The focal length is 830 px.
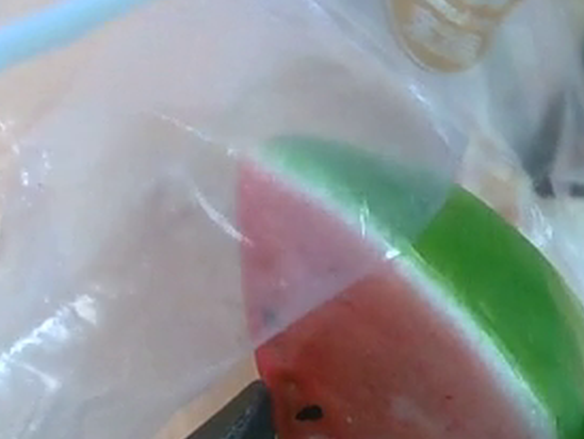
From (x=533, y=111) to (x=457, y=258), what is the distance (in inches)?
3.81

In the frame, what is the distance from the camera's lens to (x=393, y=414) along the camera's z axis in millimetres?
120

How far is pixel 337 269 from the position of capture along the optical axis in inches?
4.53

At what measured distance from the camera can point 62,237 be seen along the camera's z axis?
20.5 cm

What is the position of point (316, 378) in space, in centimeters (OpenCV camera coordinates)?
(0.4, 2.4, 12.6)

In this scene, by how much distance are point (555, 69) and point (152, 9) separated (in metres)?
0.096

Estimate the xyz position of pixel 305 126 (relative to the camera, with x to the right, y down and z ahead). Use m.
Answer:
(0.004, -0.022, 0.204)

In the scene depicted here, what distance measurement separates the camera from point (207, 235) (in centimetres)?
20.4

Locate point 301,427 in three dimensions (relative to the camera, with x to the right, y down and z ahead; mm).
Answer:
(2, 34, 135)

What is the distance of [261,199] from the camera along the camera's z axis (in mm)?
118

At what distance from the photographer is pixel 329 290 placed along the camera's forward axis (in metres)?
0.117

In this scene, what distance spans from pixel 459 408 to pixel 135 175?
11.5cm

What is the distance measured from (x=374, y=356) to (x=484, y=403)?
1.7 cm

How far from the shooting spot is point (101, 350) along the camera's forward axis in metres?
0.205

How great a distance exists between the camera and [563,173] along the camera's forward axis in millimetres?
192

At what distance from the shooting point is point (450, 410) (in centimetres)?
11.4

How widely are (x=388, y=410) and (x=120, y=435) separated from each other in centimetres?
10.4

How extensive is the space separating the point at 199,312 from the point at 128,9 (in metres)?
0.070
